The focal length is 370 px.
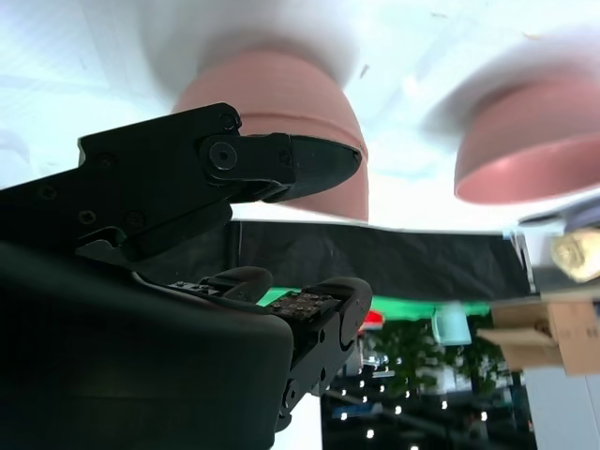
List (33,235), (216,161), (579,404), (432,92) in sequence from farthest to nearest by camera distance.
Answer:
1. (579,404)
2. (432,92)
3. (216,161)
4. (33,235)

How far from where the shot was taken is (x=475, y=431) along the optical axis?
4.645m

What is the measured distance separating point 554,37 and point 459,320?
0.751 metres

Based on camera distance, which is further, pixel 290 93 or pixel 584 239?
pixel 584 239

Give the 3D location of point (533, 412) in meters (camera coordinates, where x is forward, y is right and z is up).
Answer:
(1.986, 1.257, -1.004)

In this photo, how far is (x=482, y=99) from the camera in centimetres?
27.4

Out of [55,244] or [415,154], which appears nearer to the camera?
[55,244]

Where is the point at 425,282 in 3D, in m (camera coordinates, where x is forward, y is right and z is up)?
(0.818, 0.271, -0.122)

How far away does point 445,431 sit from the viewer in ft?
15.682

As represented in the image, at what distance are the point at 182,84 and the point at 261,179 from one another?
17.3 centimetres

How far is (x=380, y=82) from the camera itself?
0.812 feet

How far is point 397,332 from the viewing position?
11.821 feet

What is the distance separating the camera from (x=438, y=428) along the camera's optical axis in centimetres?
481.6

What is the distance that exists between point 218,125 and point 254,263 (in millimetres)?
720

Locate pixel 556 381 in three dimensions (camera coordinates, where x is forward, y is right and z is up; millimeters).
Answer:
(1865, 1295, -785)

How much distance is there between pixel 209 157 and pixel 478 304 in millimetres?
910

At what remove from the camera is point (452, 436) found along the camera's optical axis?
15.550ft

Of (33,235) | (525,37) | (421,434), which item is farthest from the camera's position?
(421,434)

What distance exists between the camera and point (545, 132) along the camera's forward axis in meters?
0.212

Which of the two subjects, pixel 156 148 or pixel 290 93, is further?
pixel 290 93

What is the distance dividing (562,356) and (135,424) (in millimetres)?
1947

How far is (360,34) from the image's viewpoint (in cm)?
20.4

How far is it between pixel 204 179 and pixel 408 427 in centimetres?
572.9
